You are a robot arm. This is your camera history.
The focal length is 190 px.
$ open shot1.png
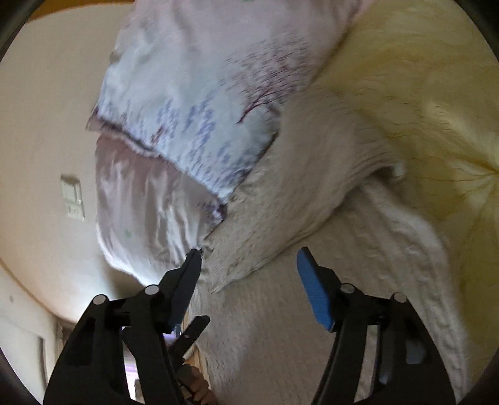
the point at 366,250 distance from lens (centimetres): 12.5
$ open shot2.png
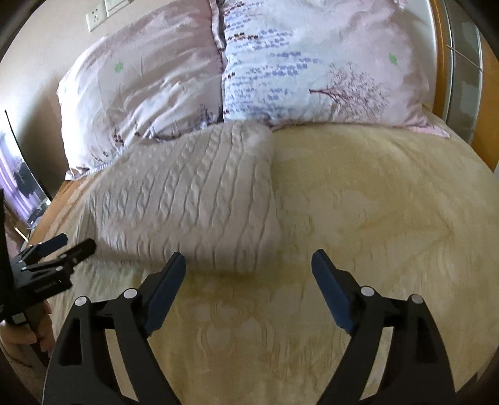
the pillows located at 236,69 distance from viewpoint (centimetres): 27.1
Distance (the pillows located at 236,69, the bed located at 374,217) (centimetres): 30.6
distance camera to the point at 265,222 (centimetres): 12.5
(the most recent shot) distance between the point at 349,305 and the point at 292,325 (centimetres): 6.2
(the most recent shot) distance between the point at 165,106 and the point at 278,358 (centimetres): 39.6
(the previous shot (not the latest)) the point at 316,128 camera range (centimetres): 19.5
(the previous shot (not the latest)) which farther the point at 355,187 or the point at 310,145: point at 310,145
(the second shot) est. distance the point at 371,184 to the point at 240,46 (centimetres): 30.8
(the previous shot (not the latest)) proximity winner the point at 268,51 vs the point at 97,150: point at 268,51
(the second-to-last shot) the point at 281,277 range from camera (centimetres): 20.0
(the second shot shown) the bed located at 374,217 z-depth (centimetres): 15.4
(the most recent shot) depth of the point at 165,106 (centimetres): 30.4
